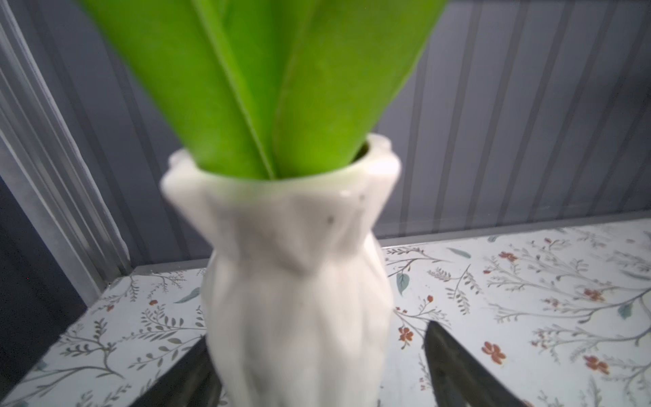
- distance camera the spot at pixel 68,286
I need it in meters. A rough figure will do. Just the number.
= 0.28
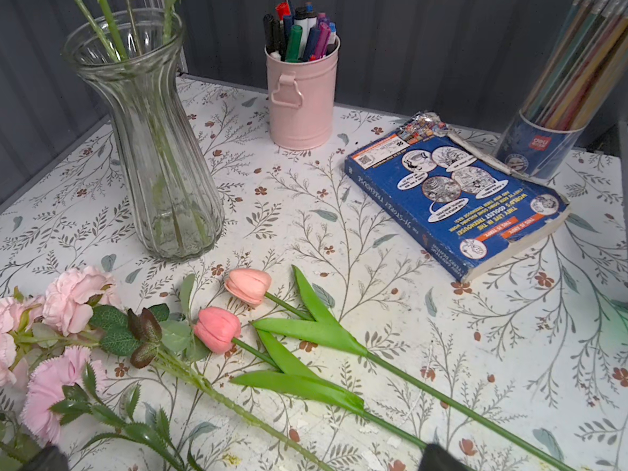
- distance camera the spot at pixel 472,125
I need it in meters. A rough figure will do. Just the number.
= 0.63
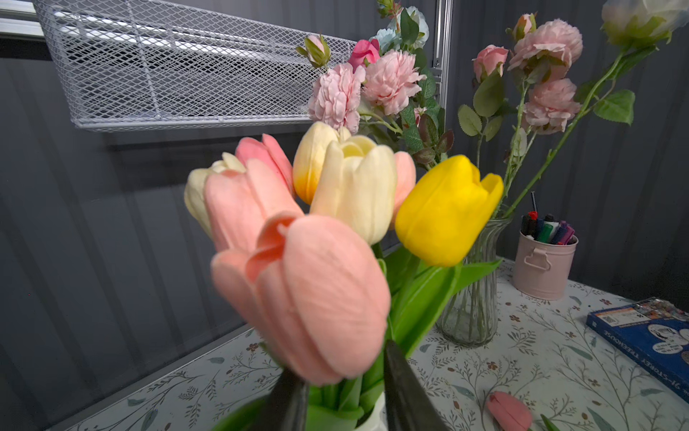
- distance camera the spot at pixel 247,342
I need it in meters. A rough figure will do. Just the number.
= 0.43
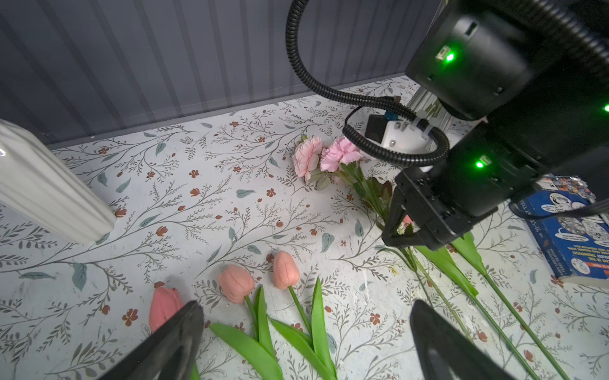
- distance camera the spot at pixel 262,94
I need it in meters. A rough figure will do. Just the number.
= 0.55
